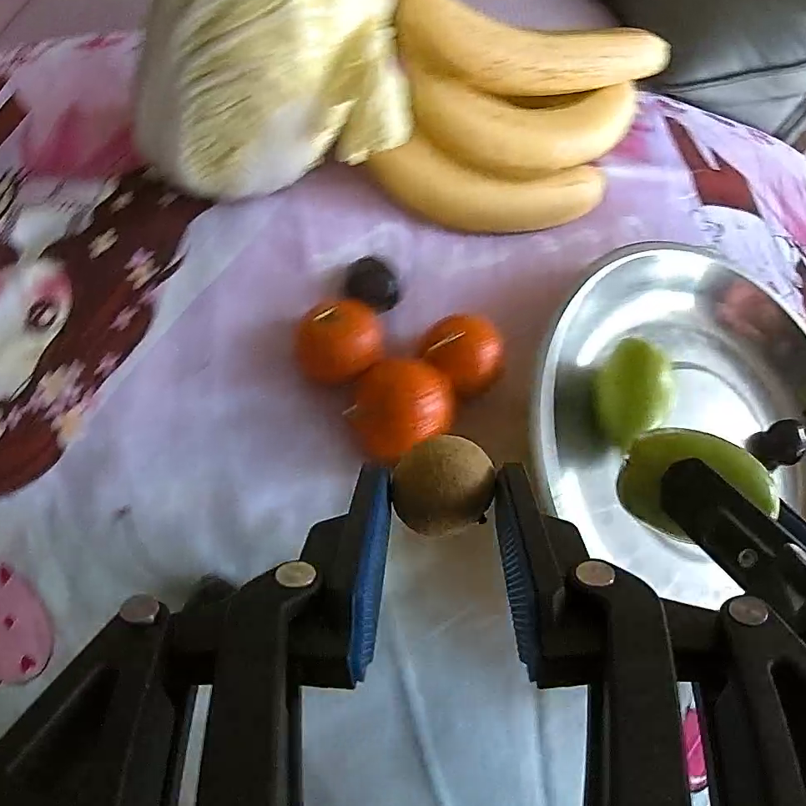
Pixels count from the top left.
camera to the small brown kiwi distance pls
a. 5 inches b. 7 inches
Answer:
a. 5 inches
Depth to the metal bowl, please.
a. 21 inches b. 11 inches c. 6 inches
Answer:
b. 11 inches
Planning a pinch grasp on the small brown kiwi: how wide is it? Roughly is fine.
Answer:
1 inch
